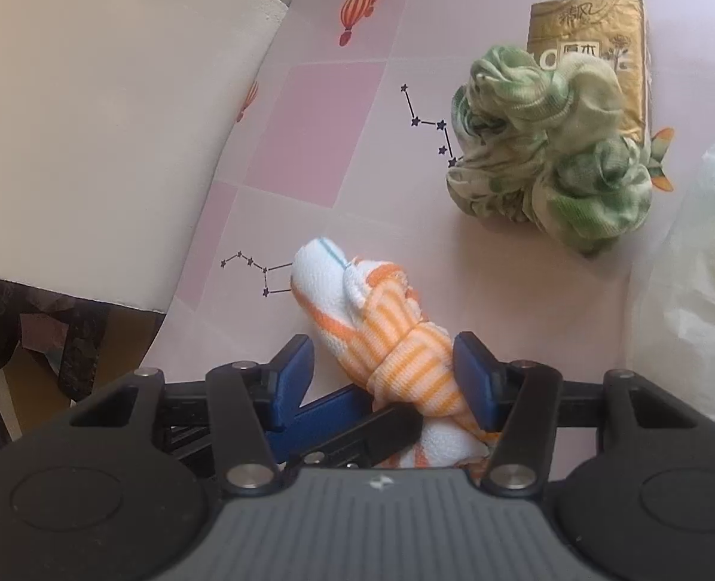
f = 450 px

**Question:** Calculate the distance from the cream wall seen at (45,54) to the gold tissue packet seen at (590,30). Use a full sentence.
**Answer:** A string stretched from the cream wall seen at (45,54) to the gold tissue packet seen at (590,30) would measure 30cm.

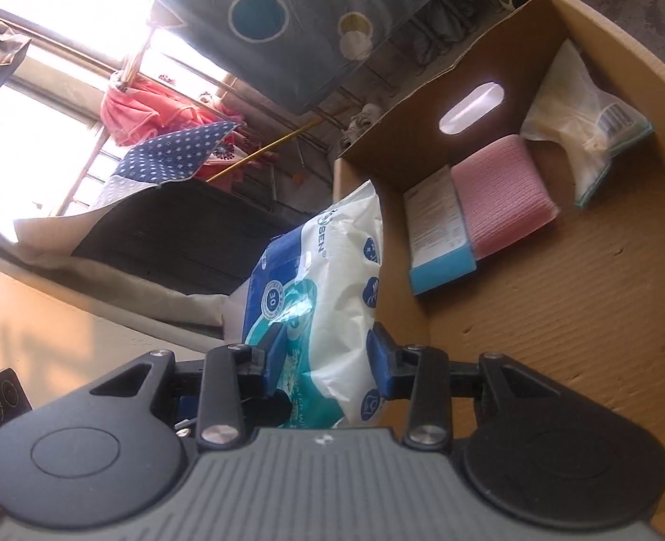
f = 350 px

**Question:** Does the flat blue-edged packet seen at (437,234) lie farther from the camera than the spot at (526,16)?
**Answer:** yep

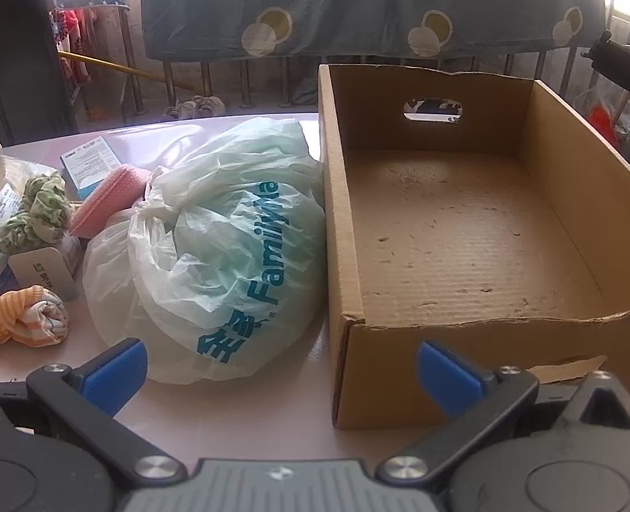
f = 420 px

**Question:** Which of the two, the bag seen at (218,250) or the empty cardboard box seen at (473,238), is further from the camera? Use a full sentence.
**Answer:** Of the bag seen at (218,250) and the empty cardboard box seen at (473,238), the camera is farther from the empty cardboard box.

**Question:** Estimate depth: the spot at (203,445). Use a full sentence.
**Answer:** The spot at (203,445) sits 27cm from the camera.

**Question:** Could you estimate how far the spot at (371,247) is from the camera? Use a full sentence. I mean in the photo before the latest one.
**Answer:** The spot at (371,247) lies at roughly 14cm from the camera.

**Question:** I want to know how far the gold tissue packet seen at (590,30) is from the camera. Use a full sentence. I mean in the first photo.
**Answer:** The z-distance from the camera to the gold tissue packet seen at (590,30) is 15cm.

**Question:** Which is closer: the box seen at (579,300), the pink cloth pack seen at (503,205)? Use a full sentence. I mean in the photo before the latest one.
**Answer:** In the depth comparison of the box seen at (579,300) and the pink cloth pack seen at (503,205), the closer one is the box.

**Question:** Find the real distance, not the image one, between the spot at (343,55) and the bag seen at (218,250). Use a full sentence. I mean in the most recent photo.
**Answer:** The vector from the spot at (343,55) to the bag seen at (218,250) has a length of 116cm.

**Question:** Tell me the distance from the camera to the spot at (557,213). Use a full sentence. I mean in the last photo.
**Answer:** The spot at (557,213) lies at roughly 46cm from the camera.

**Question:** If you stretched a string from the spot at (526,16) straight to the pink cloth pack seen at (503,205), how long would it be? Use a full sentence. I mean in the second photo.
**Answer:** The 3D distance between the spot at (526,16) and the pink cloth pack seen at (503,205) comes to 18cm.

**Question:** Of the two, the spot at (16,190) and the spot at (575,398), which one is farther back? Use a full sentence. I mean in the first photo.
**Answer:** Between the spot at (16,190) and the spot at (575,398), the more distant from the lens is the spot at (16,190).

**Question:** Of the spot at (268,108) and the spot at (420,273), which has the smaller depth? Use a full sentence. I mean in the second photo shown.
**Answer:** Of the two, the spot at (268,108) and the spot at (420,273), the one nearest the camera is the spot at (420,273).

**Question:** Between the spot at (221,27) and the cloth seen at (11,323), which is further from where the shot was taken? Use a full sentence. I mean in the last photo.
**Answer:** Comparing the spot at (221,27) and the cloth seen at (11,323), the more distant object is the spot at (221,27).

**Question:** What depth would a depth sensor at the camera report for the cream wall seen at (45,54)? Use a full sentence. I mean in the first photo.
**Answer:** The cream wall seen at (45,54) has a depth from the camera of 20cm.

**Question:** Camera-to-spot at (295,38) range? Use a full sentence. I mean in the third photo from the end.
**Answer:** The depth of the spot at (295,38) is 29cm.

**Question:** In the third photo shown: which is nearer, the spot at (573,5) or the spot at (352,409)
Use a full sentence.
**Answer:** Checking the spot at (573,5) against the spot at (352,409), the one with less depth is the spot at (352,409).

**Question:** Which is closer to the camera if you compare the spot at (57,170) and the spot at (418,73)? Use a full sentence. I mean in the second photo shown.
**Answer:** When the spot at (57,170) and the spot at (418,73) are compared by distance to the camera, the closer is the spot at (418,73).

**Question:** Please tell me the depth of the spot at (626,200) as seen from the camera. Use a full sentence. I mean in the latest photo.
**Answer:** In camera coordinates, the spot at (626,200) has a depth of 33cm.

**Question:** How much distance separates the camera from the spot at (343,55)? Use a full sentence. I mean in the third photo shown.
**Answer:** From the lens, the spot at (343,55) is about 126cm away.

